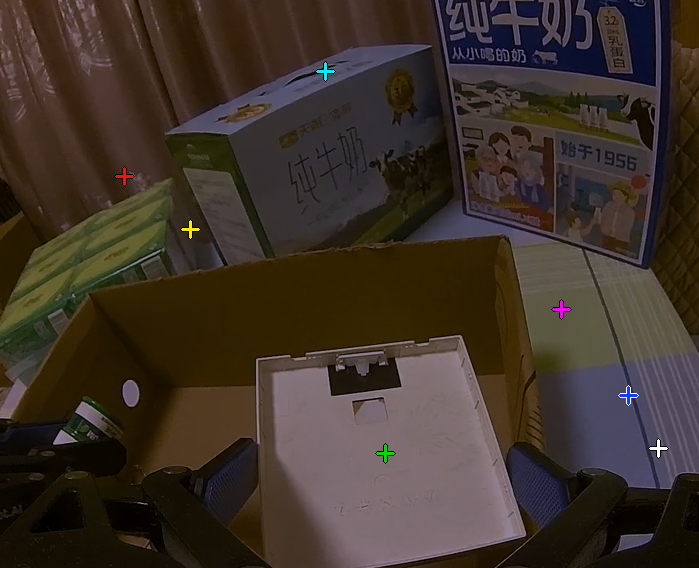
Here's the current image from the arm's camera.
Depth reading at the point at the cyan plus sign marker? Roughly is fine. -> 0.42 metres.
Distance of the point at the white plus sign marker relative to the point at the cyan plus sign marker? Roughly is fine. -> 0.44 metres.
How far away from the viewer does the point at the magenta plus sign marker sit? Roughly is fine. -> 0.37 metres.
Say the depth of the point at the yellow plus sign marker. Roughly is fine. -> 0.59 metres.
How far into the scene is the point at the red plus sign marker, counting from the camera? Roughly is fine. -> 1.47 metres.
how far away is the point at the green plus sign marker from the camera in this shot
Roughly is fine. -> 0.14 metres.
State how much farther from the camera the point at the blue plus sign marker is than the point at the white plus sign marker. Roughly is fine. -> 0.04 metres.
